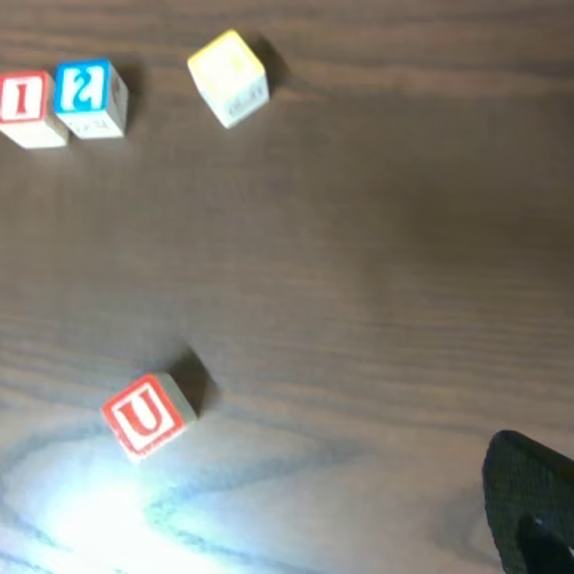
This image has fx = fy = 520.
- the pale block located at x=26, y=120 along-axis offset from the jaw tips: 21.3 cm
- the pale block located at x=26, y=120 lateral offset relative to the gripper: Left 10.7 cm
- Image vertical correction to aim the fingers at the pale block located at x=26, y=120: Up
